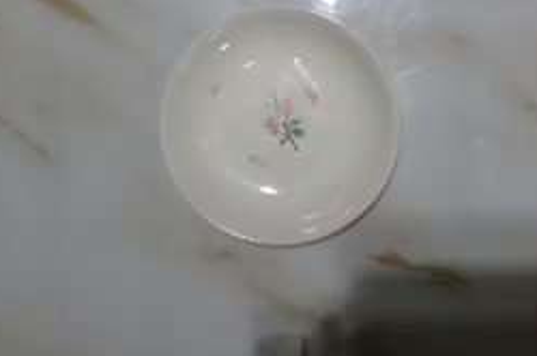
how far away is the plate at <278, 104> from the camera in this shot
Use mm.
427 mm

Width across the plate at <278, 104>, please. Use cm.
10.4 cm

